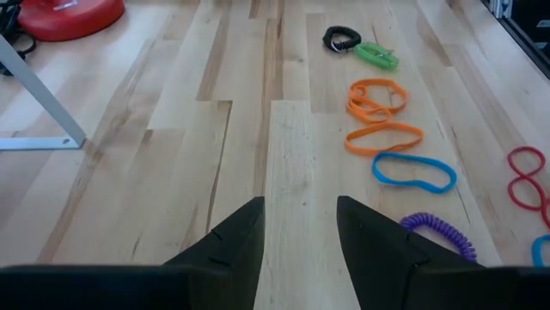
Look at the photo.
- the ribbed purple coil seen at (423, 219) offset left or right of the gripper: right: 10.3 centimeters
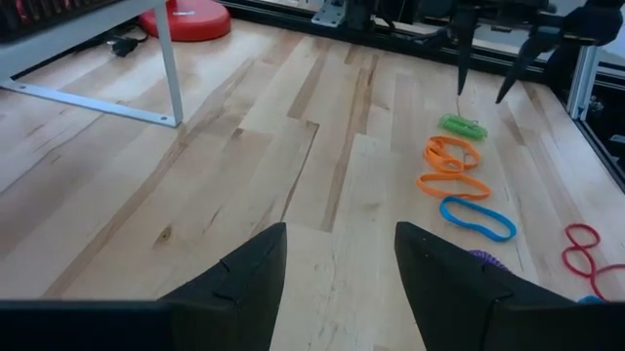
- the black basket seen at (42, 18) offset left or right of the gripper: left: 16.0 centimeters
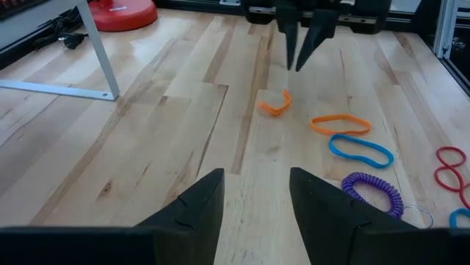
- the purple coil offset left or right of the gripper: right: 11.6 centimeters
